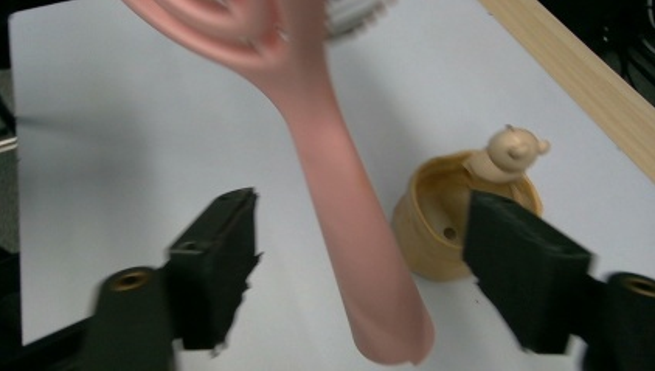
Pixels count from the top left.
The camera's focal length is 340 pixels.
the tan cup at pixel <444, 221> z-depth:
23.5cm
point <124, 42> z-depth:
36.6cm
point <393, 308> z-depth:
13.5cm
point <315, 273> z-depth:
25.6cm
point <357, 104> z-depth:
32.7cm
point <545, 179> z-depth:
29.1cm
